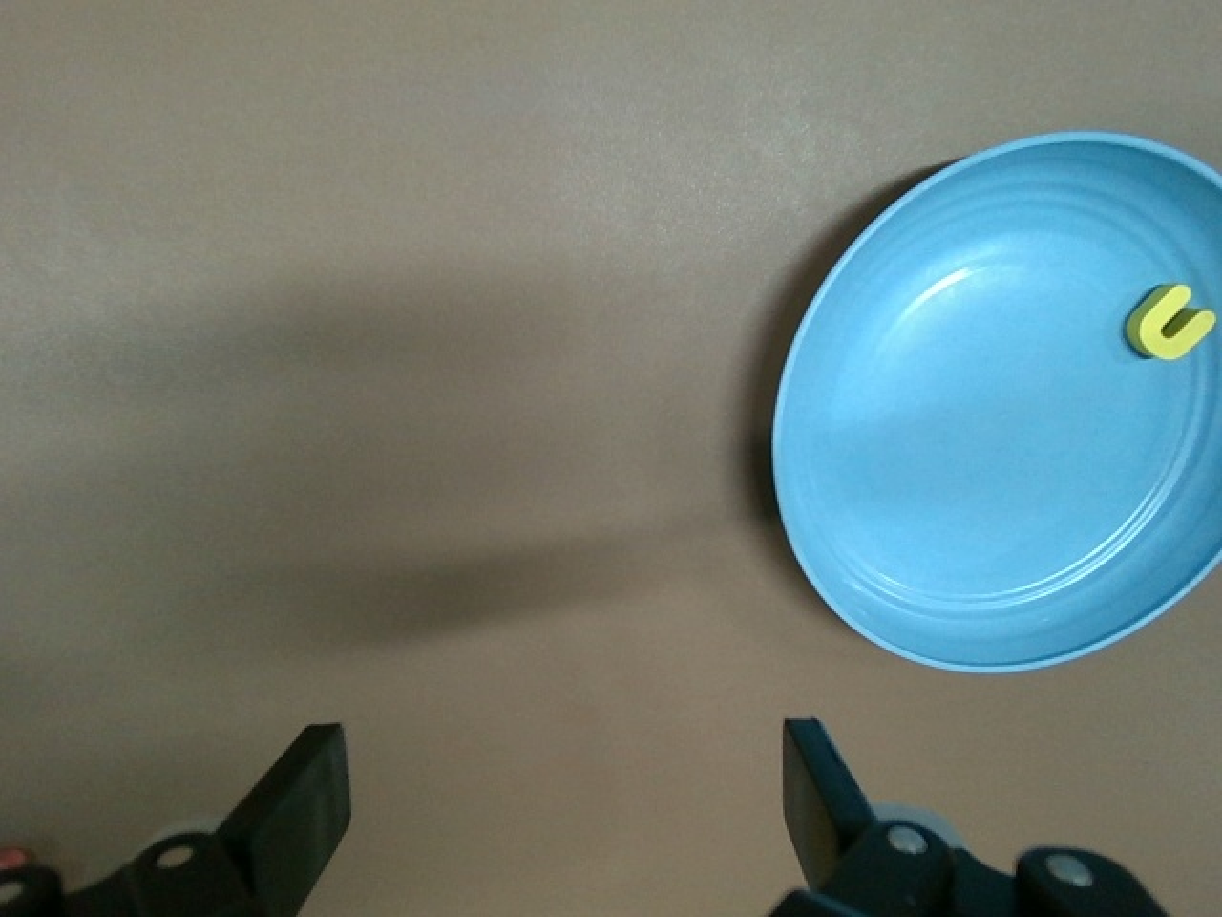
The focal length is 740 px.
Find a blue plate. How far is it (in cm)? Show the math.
Pixel: (991, 461)
Edges: (996, 148), (996, 671)
Apparent size = 671 − 148 = 523 px
True size ≈ 19.3 cm
Distance from the camera = focal length × true size ÷ apparent size = 740 × 19.3 ÷ 523 = 27.3 cm
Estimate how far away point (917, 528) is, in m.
0.293
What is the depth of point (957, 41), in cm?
25.0
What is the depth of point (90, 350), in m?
0.252
